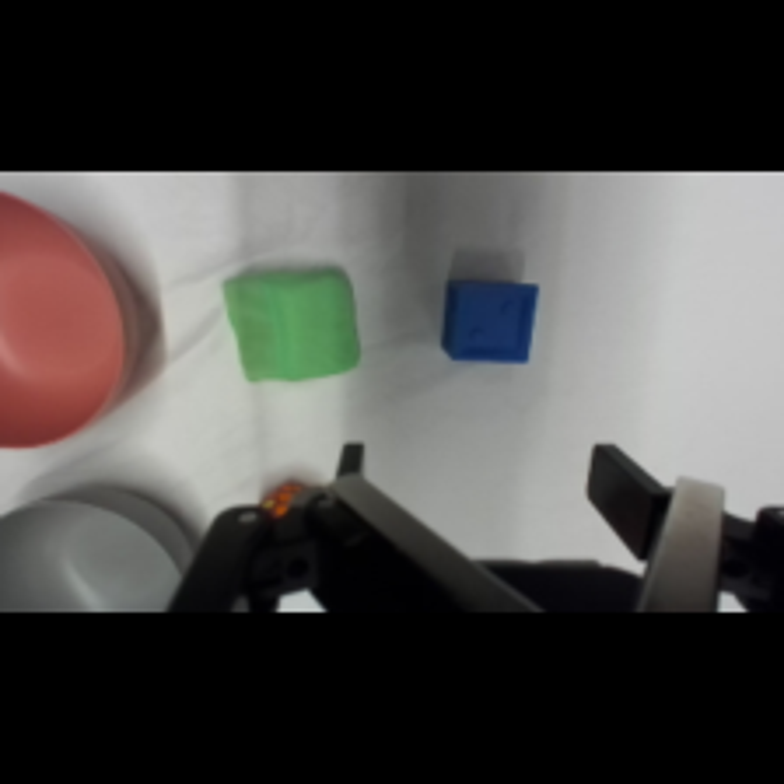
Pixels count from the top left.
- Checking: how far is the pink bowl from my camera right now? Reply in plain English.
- 334 millimeters from the camera.
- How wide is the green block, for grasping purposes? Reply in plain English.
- My estimate is 92 millimeters.
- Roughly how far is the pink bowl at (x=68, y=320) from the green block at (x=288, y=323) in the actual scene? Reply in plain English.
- ~186 millimeters
